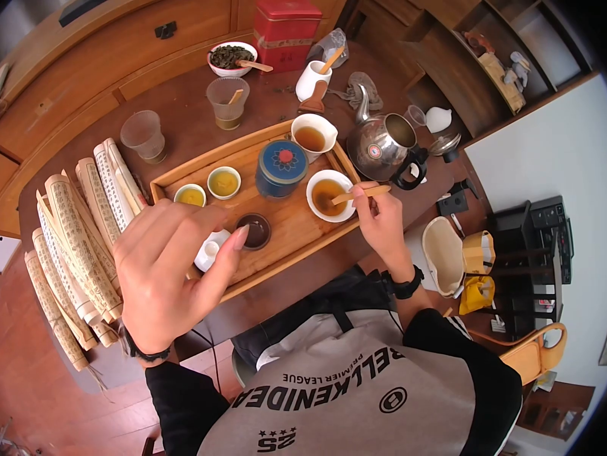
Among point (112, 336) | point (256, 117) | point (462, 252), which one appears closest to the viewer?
point (112, 336)

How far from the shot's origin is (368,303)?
0.525m

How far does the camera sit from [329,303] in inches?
19.46

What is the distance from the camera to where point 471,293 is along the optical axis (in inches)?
45.69

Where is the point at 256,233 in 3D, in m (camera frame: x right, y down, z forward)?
(-0.081, 0.009, 0.395)

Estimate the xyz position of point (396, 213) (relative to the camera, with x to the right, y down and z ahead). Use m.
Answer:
(0.139, -0.022, 0.329)

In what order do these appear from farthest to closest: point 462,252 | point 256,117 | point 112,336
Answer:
point 462,252, point 256,117, point 112,336

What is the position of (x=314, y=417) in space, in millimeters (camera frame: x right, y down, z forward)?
(22, 253, 238)

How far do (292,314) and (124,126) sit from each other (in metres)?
0.538

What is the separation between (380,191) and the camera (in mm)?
324

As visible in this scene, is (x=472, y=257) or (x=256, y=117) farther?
(x=472, y=257)

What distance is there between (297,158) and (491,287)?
1.688m

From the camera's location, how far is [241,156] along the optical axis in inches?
16.79

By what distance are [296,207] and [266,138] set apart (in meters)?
0.146

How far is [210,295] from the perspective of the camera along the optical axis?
0.492 feet

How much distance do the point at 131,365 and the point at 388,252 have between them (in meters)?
0.530

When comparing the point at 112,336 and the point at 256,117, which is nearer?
the point at 112,336

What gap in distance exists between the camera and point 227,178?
40.3cm

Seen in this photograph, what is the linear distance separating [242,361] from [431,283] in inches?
34.83

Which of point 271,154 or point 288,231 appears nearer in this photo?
point 271,154

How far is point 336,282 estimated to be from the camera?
520mm

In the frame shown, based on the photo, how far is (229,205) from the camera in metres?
0.408

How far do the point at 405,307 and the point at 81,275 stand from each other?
57.0 centimetres
